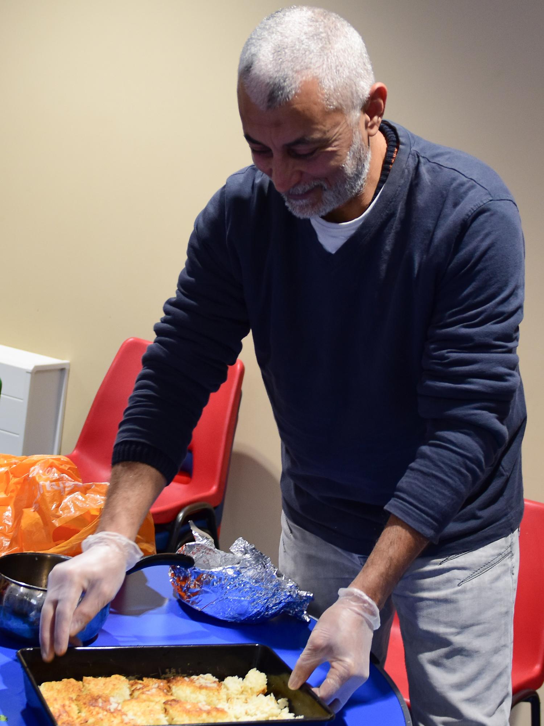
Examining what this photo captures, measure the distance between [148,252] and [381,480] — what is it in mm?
1732

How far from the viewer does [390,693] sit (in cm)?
96

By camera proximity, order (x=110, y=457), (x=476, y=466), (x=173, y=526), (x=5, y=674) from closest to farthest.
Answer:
(x=5, y=674) < (x=476, y=466) < (x=173, y=526) < (x=110, y=457)

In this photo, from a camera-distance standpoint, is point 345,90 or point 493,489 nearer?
point 345,90

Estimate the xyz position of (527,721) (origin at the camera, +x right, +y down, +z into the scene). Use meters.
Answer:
(0.76, 1.06, 2.10)

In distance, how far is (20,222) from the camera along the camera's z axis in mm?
2910

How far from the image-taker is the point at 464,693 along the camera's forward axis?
1105 mm

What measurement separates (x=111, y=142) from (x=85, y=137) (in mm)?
126

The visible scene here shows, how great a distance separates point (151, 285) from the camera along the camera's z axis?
2.70 meters

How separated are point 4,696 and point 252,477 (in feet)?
5.96

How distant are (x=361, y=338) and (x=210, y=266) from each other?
327mm

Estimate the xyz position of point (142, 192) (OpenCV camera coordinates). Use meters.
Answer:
(-0.49, -0.64, 2.68)

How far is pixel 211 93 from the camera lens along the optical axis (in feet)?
8.32

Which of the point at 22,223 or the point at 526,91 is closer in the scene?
the point at 526,91

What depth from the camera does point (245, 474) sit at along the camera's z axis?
262 cm

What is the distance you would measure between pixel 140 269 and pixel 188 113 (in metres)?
0.60

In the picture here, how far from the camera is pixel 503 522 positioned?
3.92 ft

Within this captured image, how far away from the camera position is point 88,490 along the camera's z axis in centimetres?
145

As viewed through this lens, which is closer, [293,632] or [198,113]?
[293,632]

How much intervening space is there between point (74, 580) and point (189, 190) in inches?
74.4

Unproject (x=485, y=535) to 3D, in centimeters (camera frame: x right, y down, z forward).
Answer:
(35, 28, 117)

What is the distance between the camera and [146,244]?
2.69m

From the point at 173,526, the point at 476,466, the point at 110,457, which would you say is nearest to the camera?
the point at 476,466
